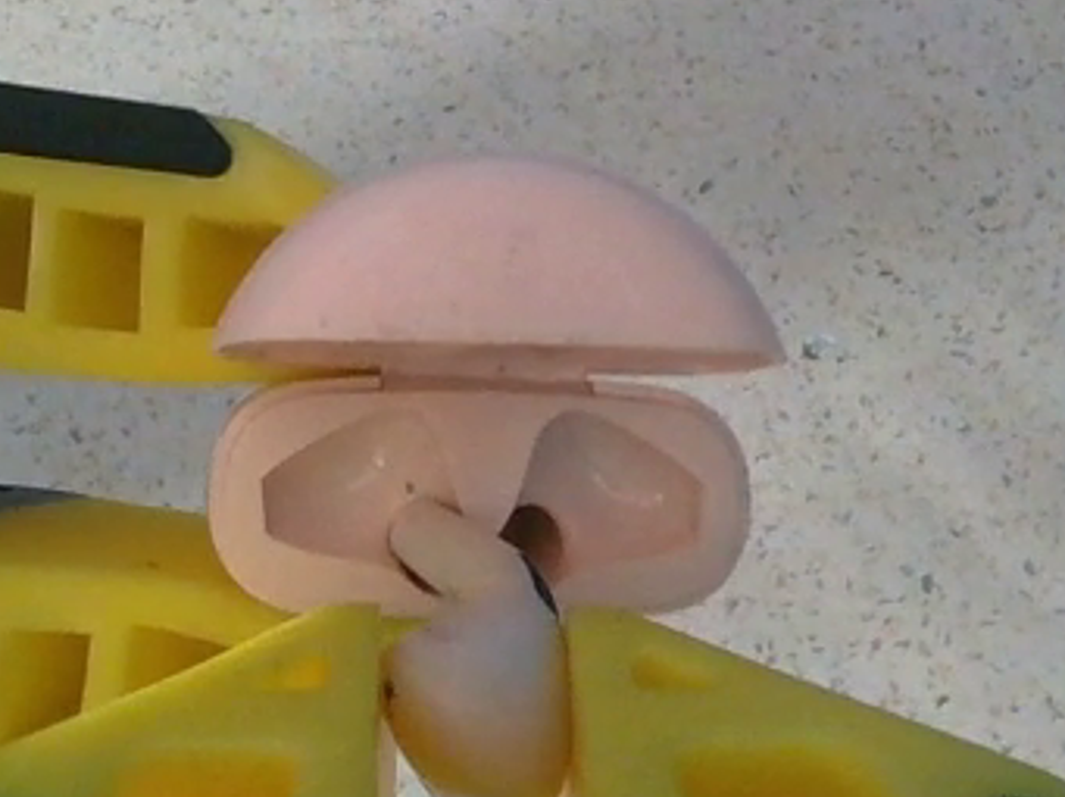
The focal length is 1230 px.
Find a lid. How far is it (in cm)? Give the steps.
Position in the image: (451, 267)
Endpoints: (254, 267), (735, 267)
Apparent size = 735 - 254 = 481 px
Physical size ≈ 3.8 cm
Distance from the camera = focal length · physical size / apparent size = 1230 · 3.8 / 481 = 9.7 cm
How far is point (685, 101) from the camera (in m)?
0.413
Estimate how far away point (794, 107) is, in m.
0.402
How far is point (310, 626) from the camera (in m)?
0.085
